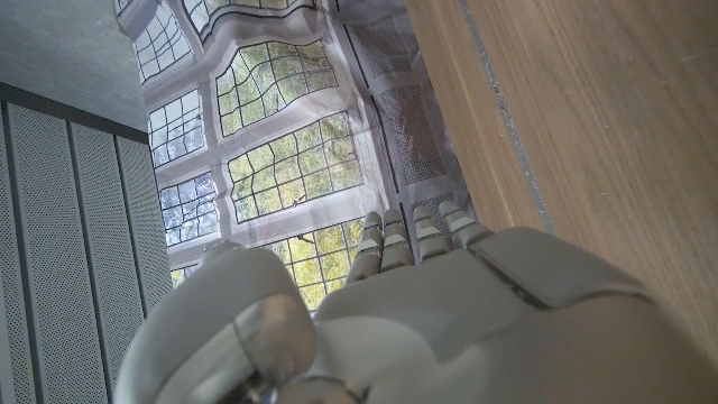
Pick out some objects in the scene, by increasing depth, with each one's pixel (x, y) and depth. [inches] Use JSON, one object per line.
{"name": "brown wooden panel", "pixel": [497, 185], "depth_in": 15.7}
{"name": "grey perforated metal panel", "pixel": [432, 203], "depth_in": 21.3}
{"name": "grey perforated metal panel", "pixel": [419, 158], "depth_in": 21.7}
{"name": "grey perforated metal panel", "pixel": [383, 47], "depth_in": 23.9}
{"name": "window print curtain", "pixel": [277, 126], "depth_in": 23.9}
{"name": "grey perforated metal panel", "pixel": [114, 277], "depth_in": 44.3}
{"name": "grey perforated metal panel", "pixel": [136, 164], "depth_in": 53.2}

